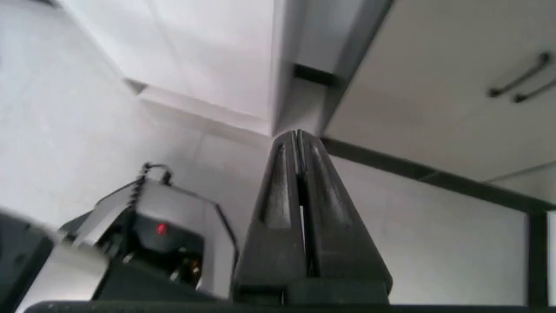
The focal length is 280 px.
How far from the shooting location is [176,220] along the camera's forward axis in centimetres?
106.1

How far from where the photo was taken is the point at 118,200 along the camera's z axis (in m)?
1.049

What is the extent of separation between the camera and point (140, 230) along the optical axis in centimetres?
102.3

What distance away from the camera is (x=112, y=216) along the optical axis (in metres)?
1.015

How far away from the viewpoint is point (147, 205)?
1.049m

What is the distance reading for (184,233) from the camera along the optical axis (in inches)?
41.57

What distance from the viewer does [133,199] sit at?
104.4 centimetres

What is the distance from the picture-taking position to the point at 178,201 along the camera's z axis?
3.541ft
